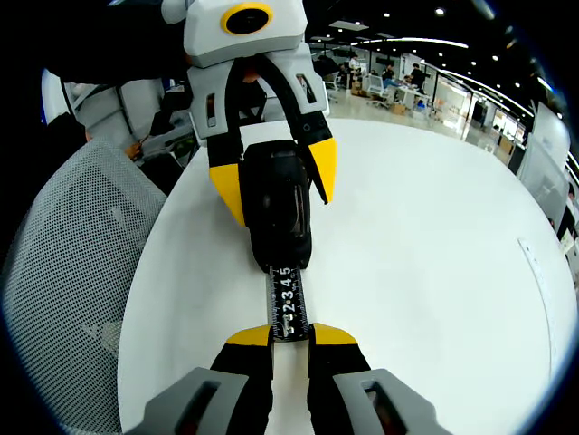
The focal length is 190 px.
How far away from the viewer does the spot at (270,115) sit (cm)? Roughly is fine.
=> 87cm
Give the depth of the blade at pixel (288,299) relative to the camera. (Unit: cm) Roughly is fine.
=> 13cm
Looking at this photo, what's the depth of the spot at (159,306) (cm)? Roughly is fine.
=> 13cm
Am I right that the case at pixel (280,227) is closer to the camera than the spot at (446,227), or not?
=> yes
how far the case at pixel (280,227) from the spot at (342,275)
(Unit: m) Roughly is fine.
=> 0.07m
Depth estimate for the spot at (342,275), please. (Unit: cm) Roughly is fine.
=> 15cm
